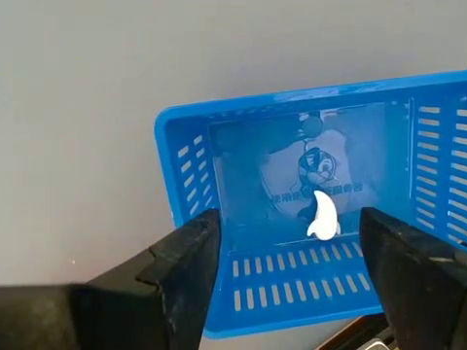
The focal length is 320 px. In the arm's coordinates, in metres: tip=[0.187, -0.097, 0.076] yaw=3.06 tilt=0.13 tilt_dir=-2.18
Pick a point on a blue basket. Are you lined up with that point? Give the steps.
Blue basket: at (396, 142)
Going straight down, the gripper lands at: (266, 172)
Error right in the image ≈ 0.080 m
Error up in the image ≈ 0.017 m
Image right, in the arm's axes = (cos(yaw), sin(yaw)) = (cos(3.06), sin(3.06)) = (-0.997, 0.082)
Image up, in the arm's axes = (-sin(yaw), cos(yaw)) = (-0.082, -0.997)
Move = error right × image right + error up × image up = 0.080 × (-0.997, 0.082) + 0.017 × (-0.082, -0.997) = (-0.081, -0.010) m
Target = tip + move = (0.187, -0.097) + (-0.081, -0.010) = (0.106, -0.107) m
Length of the move = √((-0.081)² + (-0.010)²) = 0.082 m
Lined up (within 0.02 m)? 0.082 ≥ 0.02, so no
